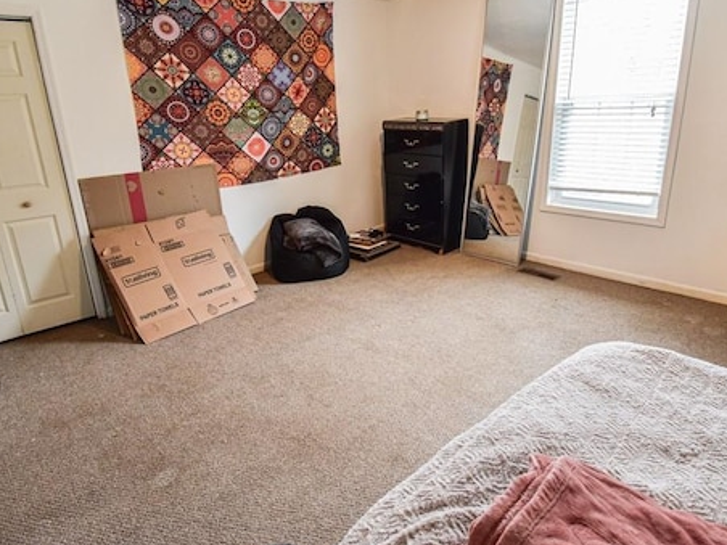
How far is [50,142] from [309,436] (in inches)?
96.0

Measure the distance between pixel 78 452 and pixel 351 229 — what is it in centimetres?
321

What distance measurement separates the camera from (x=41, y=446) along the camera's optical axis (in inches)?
80.9

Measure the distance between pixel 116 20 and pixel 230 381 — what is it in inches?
95.0

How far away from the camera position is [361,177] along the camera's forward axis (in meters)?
4.75

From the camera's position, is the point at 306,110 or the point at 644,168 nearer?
the point at 644,168

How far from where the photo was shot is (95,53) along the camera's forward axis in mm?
2931

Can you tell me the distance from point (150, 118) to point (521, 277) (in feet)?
9.86

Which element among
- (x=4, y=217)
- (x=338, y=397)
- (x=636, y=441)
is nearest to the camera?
(x=636, y=441)

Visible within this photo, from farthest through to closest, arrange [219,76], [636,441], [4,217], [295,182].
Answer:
[295,182] > [219,76] > [4,217] > [636,441]

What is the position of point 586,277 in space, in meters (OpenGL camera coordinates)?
(1.76, -0.03, -3.74)

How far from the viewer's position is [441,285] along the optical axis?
12.0 feet

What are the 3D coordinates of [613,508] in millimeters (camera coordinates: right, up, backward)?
(445, -419, -860)

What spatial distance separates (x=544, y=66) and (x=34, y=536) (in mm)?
4035

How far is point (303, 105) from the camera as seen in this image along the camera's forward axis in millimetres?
4083

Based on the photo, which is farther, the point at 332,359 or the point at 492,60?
the point at 492,60

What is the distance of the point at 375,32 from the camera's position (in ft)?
14.8

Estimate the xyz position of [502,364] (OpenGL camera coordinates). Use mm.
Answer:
(754, -493, -2587)

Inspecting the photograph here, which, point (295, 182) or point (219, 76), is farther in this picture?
point (295, 182)

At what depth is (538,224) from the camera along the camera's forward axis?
399cm

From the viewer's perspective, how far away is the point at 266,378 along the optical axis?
2512mm

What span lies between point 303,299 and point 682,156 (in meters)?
2.77

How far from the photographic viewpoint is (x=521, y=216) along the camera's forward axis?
157 inches
